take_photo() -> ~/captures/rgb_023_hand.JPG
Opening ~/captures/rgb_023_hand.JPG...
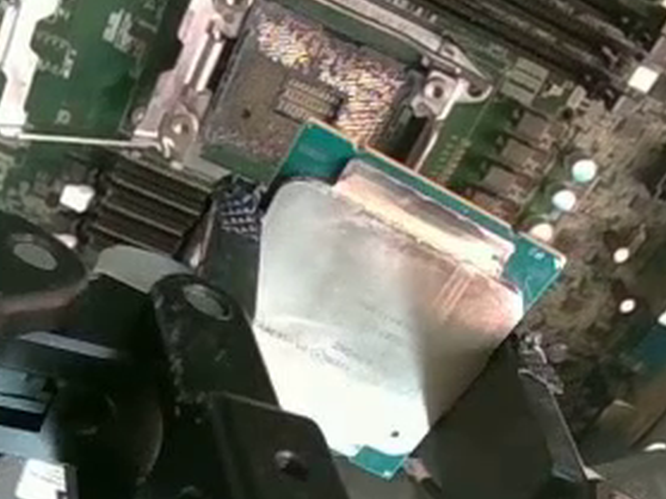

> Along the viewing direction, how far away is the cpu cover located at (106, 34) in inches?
12.2
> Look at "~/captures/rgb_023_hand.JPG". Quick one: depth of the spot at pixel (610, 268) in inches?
13.8
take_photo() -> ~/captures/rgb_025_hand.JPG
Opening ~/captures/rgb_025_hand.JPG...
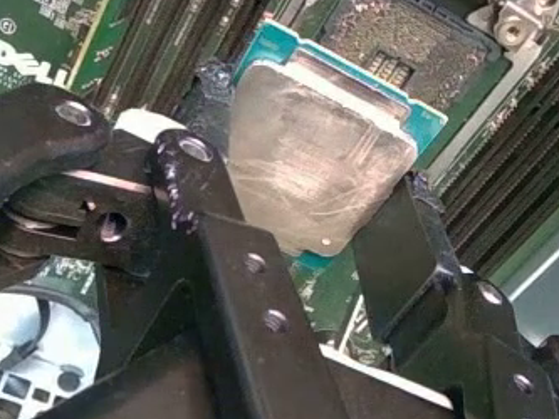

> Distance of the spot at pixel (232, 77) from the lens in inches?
5.4
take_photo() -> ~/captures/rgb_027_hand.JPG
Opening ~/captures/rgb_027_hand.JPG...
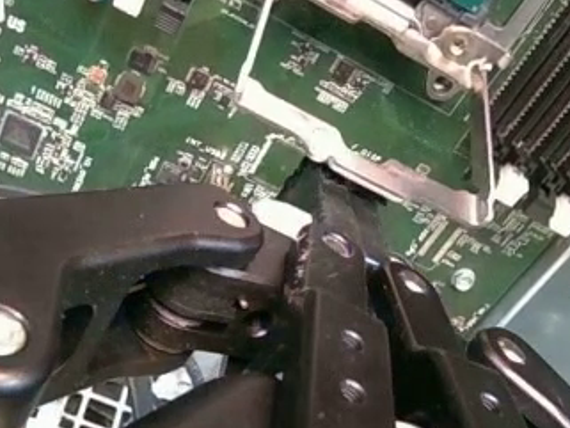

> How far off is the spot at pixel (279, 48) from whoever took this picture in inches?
7.7
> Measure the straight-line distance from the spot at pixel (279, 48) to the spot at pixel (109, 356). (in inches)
4.6
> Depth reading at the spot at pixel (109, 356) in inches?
4.1
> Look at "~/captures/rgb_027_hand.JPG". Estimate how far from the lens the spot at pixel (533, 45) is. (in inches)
7.6
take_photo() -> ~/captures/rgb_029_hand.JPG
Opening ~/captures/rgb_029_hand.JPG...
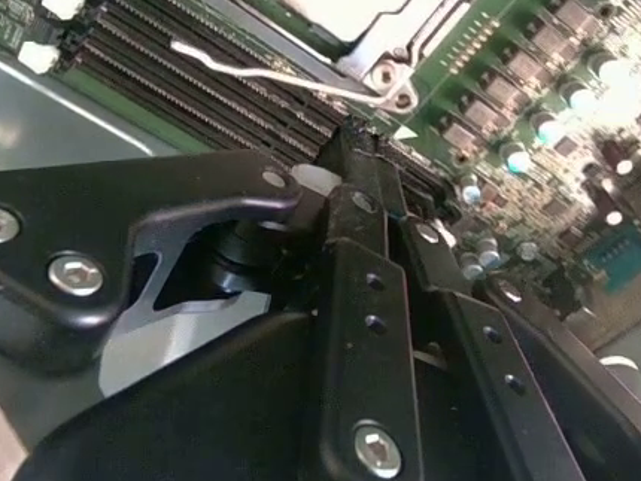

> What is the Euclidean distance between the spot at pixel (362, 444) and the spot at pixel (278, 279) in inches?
2.1
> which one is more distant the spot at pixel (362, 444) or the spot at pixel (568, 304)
spot at pixel (568, 304)
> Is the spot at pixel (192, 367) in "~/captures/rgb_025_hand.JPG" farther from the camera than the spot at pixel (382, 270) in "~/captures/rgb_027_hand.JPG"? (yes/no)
no
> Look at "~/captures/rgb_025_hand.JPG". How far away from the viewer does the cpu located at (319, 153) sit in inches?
5.7
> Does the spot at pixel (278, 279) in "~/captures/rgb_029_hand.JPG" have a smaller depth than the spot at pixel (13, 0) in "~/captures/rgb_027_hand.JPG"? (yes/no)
yes
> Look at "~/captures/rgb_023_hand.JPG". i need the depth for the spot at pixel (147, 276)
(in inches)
4.7
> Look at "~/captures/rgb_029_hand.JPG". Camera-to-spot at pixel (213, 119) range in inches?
8.0
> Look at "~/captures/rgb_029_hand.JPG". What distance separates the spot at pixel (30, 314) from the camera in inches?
2.6
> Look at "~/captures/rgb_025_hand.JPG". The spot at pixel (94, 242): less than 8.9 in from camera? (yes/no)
yes
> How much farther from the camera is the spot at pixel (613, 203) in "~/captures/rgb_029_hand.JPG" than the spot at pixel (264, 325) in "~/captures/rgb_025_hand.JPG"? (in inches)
5.5
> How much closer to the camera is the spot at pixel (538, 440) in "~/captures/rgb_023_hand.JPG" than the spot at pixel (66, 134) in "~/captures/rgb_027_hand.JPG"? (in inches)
3.3
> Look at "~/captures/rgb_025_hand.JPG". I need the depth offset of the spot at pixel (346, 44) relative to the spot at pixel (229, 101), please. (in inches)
2.8
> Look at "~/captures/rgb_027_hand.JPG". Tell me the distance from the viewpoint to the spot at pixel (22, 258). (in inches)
3.1
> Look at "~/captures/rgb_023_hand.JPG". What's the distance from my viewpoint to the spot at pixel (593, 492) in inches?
4.6
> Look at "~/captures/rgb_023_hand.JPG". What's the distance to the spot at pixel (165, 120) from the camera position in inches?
12.4
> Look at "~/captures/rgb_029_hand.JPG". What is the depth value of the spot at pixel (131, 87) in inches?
7.7
